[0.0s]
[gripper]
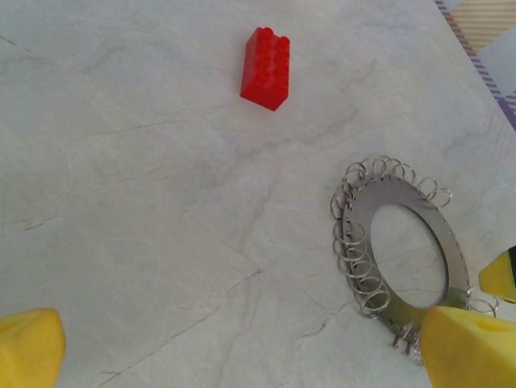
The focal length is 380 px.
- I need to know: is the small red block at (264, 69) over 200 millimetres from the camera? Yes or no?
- Yes
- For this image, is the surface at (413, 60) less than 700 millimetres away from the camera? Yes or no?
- Yes
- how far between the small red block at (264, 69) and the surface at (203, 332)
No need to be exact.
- Around 189 millimetres
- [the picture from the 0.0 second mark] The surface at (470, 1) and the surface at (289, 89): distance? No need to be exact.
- Around 497 millimetres
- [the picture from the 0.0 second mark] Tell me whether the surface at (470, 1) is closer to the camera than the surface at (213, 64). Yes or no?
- No
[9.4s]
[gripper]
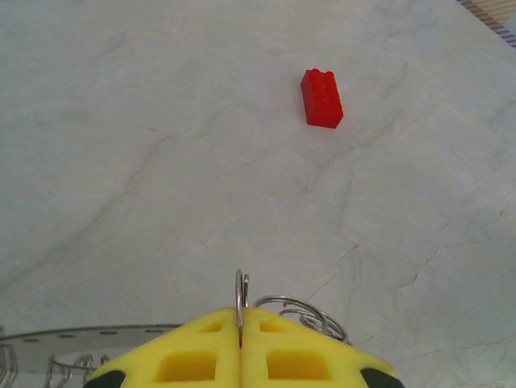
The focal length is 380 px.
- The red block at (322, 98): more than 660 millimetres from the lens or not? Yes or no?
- No
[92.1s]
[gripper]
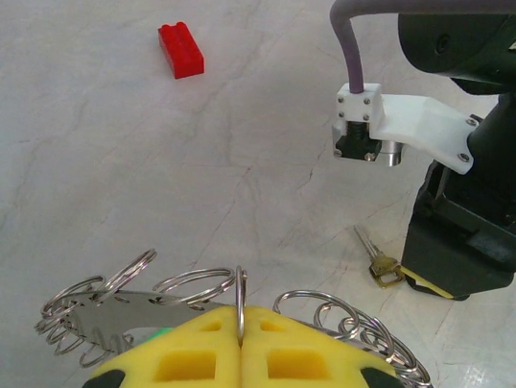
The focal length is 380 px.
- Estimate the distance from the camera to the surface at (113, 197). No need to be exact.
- Around 300 millimetres
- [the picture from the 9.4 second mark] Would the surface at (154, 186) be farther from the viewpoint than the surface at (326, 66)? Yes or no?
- No
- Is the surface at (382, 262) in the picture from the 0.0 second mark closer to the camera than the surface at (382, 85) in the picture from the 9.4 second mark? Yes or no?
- Yes
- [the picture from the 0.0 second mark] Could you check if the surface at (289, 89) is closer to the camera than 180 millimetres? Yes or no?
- No
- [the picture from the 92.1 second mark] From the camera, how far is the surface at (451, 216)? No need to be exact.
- Around 186 millimetres
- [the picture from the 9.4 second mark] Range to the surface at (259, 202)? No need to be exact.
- Around 316 millimetres
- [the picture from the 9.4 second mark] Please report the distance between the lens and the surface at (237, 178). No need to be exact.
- Around 323 millimetres
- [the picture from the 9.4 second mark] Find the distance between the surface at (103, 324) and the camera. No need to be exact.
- Around 233 millimetres
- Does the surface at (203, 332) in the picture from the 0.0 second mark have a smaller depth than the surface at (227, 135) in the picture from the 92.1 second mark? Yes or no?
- Yes
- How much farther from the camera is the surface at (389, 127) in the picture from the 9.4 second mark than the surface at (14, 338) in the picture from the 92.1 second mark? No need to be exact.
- 178 millimetres
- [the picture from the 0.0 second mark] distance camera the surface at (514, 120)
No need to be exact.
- Around 600 millimetres
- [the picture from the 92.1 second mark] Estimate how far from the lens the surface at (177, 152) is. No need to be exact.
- Around 331 millimetres
